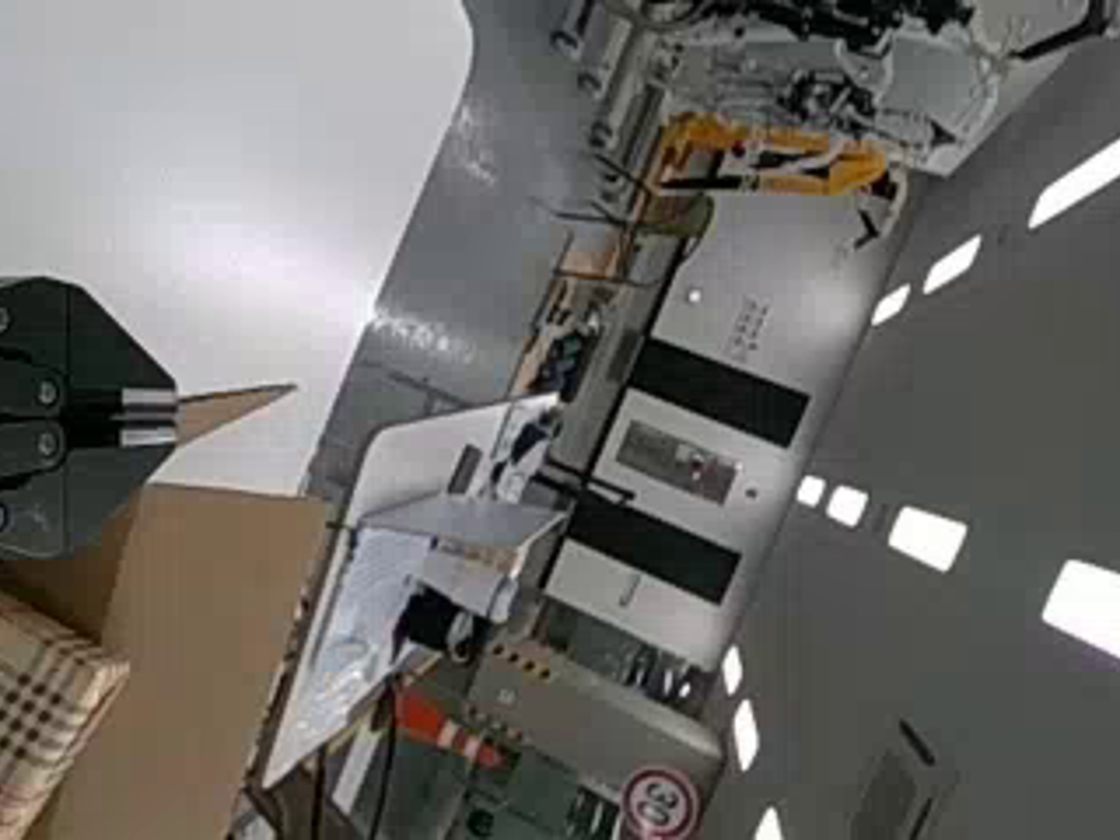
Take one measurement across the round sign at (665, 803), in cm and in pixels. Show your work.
Real span ≈ 43.4 cm
Edge pixels: (624, 803), (698, 803)
Apparent span = 698 - 624 = 74 px
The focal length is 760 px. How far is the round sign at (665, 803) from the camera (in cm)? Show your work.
Distance from the camera = focal length × real span / apparent span = 760 × 43.4 / 74 = 445.7 cm
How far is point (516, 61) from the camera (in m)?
2.793
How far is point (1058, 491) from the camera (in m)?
3.482
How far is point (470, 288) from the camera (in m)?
3.368
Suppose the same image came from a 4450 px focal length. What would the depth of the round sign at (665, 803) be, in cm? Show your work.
Distance from the camera = focal length × real span / apparent span = 4450 × 43.4 / 74 = 2609.9 cm
